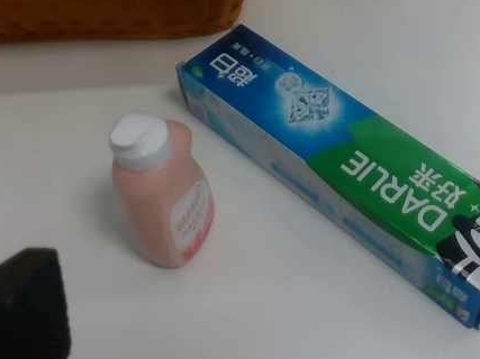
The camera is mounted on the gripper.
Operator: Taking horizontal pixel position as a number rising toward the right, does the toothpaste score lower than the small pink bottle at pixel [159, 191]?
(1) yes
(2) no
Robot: 2
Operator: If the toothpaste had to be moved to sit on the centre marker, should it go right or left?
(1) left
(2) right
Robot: 1
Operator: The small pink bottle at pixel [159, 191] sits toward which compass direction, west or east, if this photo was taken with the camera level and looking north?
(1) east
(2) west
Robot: 2
